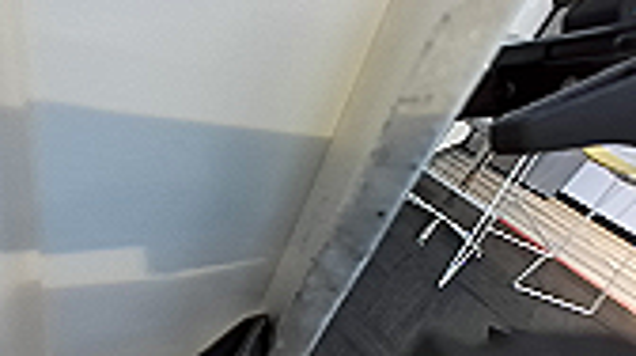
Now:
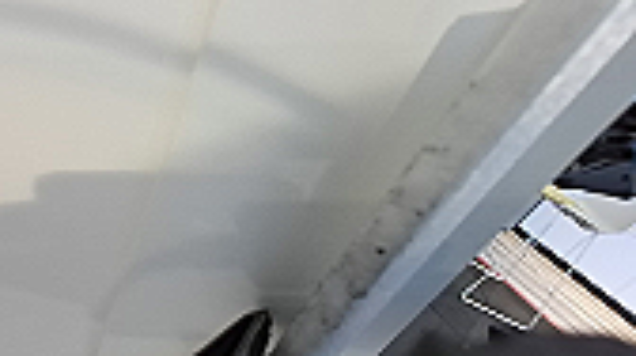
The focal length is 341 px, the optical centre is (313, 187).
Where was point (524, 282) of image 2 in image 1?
[581, 257]
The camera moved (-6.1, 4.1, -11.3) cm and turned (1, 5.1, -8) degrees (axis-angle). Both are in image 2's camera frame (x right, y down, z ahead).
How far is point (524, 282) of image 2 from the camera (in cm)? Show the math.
Match in image 1: (581, 257)
Lens distortion: small
Corrected for the turn = (581, 257) rotated by (-1, -5.1, 8) degrees = (524, 291)
Disparity in y = 291 - 282 = 9 px, too small to triangulate
Depth by eye ~ 253.2 cm
